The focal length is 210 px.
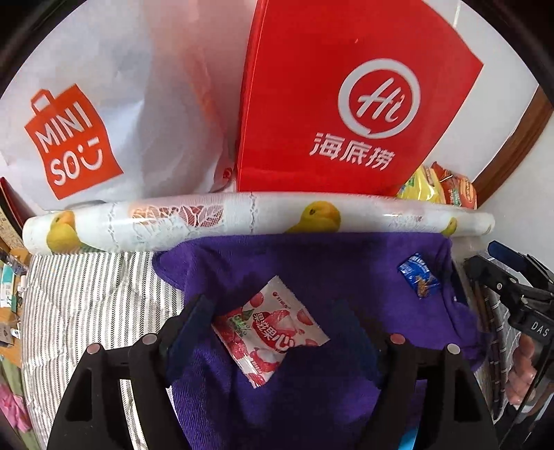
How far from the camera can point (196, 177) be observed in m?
0.19

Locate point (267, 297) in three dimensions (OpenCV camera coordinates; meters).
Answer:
(-0.004, 0.046, 0.166)

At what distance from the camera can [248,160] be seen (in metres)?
0.19

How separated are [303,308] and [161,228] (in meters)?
0.13

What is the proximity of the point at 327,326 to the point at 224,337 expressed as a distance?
0.303 feet

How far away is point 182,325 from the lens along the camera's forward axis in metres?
0.08

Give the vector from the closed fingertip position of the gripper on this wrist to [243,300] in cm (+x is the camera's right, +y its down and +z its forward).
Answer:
(-2.4, 1.5, 4.0)

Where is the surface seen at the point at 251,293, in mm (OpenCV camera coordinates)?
(-18, 45, 175)

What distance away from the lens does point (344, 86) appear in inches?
5.02

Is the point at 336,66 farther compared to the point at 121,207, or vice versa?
the point at 121,207

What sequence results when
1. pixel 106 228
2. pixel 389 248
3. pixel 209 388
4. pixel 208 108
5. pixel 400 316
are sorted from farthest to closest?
1. pixel 389 248
2. pixel 400 316
3. pixel 208 108
4. pixel 106 228
5. pixel 209 388

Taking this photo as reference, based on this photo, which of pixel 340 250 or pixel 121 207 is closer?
pixel 121 207

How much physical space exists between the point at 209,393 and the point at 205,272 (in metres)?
0.09

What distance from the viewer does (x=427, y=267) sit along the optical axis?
0.22 m

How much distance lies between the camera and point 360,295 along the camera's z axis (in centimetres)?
20.2

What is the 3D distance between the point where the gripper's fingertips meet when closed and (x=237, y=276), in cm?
5.6

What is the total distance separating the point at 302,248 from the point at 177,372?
0.15 metres

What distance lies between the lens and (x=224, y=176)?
0.24m

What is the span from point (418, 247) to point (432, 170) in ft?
0.68

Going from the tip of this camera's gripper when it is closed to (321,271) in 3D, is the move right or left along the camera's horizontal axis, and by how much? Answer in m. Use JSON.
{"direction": "right", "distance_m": 0.048}

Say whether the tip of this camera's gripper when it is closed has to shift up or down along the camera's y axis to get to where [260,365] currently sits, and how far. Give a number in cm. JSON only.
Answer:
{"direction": "down", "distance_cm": 6.0}

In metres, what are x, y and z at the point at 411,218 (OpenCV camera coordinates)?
(0.164, -0.025, 0.213)

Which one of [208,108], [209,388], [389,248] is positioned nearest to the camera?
[209,388]

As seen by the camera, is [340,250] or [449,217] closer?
[340,250]

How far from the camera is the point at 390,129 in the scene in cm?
16.3

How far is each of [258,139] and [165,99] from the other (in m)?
0.09

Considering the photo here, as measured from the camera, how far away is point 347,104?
0.467ft
